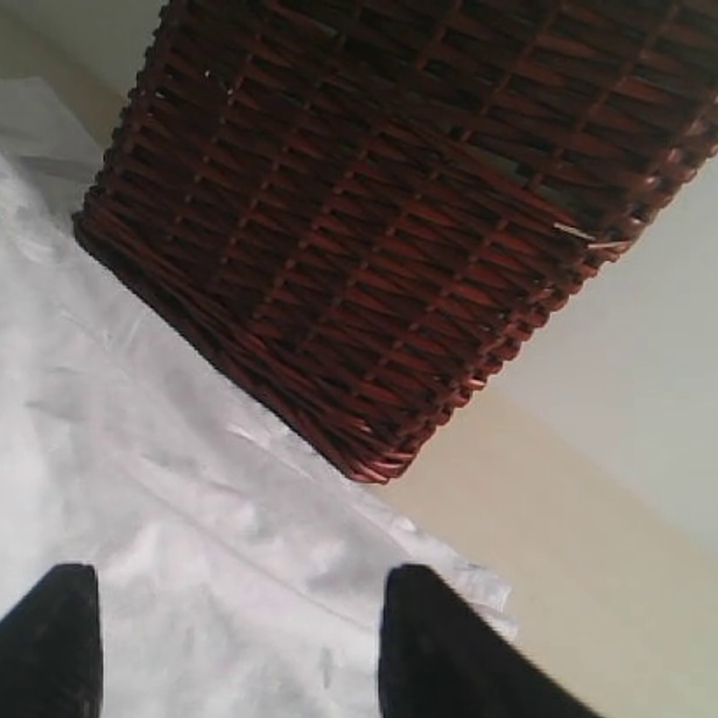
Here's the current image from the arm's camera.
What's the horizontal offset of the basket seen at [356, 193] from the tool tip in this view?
Approximately 6.8 centimeters right.
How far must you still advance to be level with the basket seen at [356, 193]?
Something like 36.5 centimeters.
